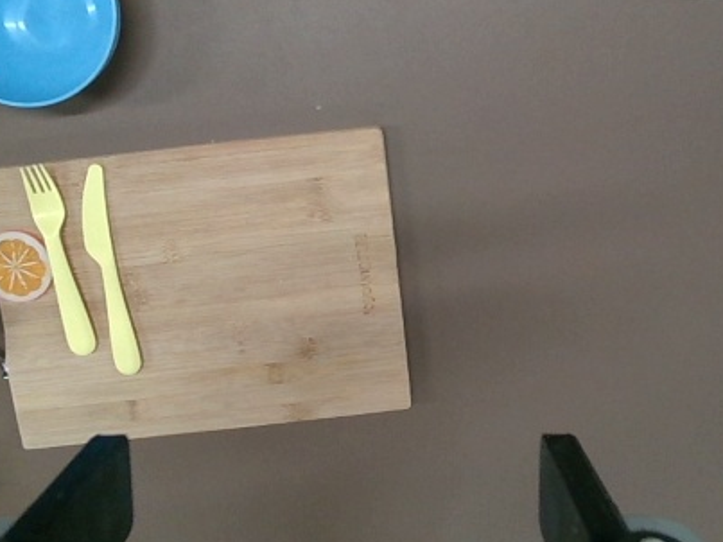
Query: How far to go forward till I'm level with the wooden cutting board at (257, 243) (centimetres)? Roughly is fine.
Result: The wooden cutting board at (257, 243): 40 cm.
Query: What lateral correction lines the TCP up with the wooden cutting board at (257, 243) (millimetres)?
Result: 89 mm to the left, roughly.
